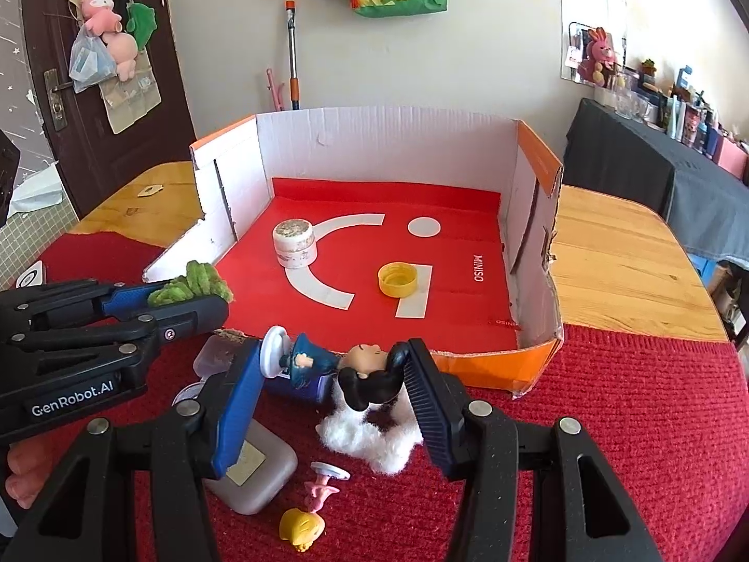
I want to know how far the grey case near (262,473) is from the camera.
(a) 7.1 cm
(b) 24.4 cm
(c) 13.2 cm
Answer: c
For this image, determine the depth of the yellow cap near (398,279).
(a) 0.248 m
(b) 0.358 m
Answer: a
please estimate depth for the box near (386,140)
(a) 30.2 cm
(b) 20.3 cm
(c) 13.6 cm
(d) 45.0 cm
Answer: a
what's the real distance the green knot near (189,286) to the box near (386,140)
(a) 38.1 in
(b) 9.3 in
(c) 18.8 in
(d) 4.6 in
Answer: b
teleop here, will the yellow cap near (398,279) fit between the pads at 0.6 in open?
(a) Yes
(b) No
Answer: b
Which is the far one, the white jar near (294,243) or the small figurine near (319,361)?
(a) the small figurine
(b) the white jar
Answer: b
